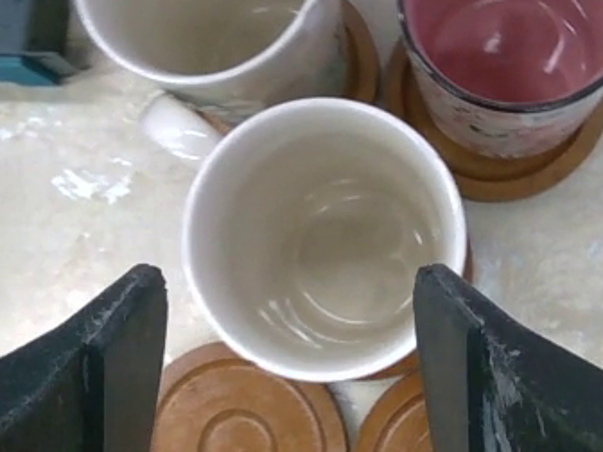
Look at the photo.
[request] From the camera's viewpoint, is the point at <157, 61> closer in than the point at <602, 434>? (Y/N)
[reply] N
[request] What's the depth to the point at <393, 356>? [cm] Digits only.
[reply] 24.7
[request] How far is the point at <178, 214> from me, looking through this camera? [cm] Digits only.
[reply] 41.6
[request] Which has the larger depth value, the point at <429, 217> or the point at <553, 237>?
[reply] point at <553, 237>
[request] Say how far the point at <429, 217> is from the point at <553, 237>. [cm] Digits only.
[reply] 8.8
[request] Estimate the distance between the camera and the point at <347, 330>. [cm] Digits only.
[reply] 37.9
